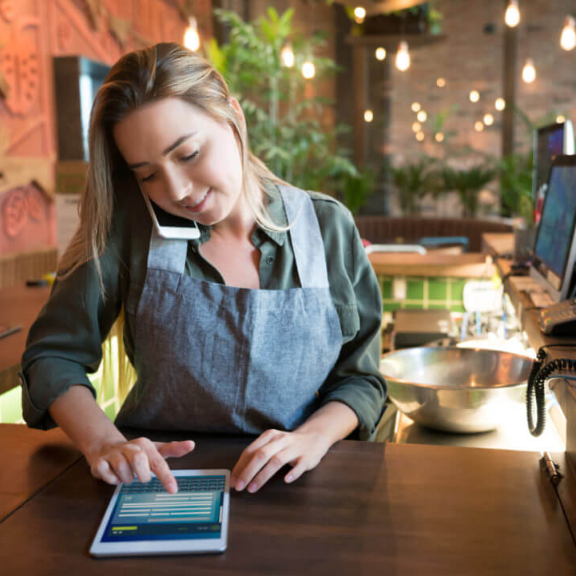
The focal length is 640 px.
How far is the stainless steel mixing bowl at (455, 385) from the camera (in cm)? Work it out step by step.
Edges: (380, 370), (527, 380)
Physical span ≈ 30.8 cm
Apparent span = √((527 - 380)² + (380 - 370)²) = 147 px
Distance = focal length · physical span / apparent span = 640 · 30.8 / 147 = 134.1 cm
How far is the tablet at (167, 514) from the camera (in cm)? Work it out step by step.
Edges: (101, 520), (229, 516)
Physical span ≈ 15.6 cm
Apparent span = √((229 - 101)² + (520 - 516)²) = 128 px
Distance = focal length · physical span / apparent span = 640 · 15.6 / 128 = 78.0 cm
